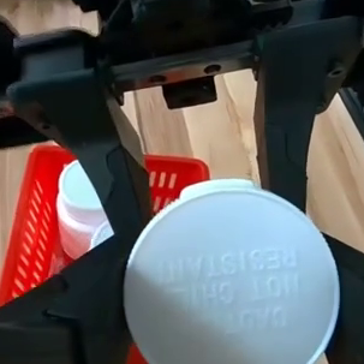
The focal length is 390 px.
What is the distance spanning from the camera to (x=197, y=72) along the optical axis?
0.14 meters

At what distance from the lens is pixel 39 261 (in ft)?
0.76

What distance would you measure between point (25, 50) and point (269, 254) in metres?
0.10

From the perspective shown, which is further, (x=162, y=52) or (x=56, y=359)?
(x=162, y=52)

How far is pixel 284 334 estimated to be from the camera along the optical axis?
0.08 metres

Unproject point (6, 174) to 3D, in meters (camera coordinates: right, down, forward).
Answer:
(-0.130, -0.005, 0.291)

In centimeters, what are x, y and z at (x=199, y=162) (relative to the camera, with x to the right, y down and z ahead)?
(1.1, -1.3, 25.7)

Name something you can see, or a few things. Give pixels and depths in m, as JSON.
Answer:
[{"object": "white cap", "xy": [231, 279], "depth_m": 0.079}, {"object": "basket stand white-capped bottles", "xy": [79, 201], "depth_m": 0.211}]

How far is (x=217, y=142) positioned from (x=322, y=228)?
11.6 centimetres

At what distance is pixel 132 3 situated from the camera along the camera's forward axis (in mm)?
121

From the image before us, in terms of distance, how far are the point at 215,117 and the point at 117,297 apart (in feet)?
0.99

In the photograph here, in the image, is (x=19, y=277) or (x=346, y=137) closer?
(x=19, y=277)

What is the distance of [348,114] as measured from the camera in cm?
40.7

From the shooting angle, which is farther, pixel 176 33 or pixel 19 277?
pixel 19 277

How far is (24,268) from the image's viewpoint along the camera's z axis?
21.3cm

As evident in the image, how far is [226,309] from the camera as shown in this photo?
7.9 cm

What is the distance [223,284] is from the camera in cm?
7.9

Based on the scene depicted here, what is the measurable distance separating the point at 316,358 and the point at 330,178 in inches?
11.66
